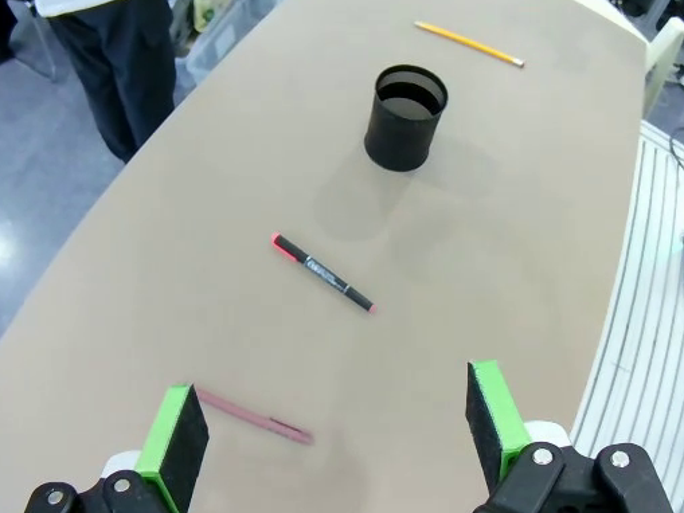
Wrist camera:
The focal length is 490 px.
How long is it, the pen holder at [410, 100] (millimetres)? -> 127
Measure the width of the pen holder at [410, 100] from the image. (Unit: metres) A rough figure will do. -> 0.07
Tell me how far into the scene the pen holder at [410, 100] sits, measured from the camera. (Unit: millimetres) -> 557
